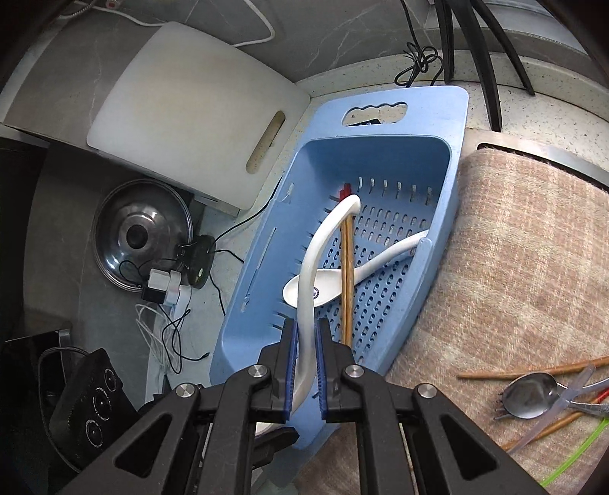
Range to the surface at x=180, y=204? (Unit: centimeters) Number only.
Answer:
54.4
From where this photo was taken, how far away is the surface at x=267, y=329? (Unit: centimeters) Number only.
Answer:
28.7
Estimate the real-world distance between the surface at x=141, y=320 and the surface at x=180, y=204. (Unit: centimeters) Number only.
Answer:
37.2
